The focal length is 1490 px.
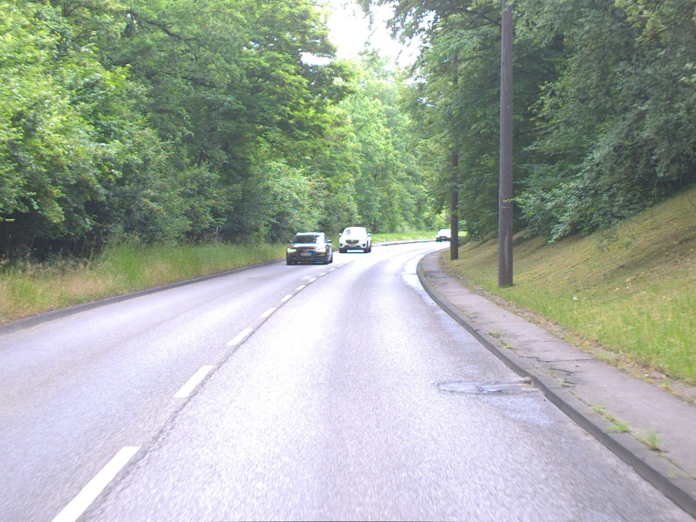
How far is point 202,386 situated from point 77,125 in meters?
14.7

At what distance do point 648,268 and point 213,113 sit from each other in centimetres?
3578

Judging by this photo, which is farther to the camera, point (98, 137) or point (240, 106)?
point (240, 106)

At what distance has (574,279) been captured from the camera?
102 ft

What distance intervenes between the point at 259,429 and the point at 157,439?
3.27 feet

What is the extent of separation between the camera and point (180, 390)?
1392 centimetres

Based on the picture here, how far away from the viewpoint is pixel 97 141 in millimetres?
29740

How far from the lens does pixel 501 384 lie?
49.0 feet

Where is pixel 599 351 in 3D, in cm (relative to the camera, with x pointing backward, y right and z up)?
(-1746, 294, -105)

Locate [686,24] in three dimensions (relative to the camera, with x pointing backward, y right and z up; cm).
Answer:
(-2205, 499, 347)

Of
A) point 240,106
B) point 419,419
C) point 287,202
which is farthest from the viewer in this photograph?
point 287,202

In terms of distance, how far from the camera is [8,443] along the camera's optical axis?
1057 cm

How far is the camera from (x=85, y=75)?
33.4m

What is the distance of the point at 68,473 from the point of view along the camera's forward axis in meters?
9.37

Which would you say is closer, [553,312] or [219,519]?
[219,519]

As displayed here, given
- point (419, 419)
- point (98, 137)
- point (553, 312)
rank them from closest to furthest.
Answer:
point (419, 419)
point (553, 312)
point (98, 137)

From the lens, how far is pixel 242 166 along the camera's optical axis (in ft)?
225

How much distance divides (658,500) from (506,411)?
4.23 meters

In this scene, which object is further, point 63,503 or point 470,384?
point 470,384

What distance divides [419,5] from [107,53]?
17.4 metres

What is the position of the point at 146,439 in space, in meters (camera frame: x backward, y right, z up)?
(-10.77, -1.46, -1.28)

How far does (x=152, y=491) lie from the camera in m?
8.73

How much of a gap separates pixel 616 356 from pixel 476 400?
2988 mm
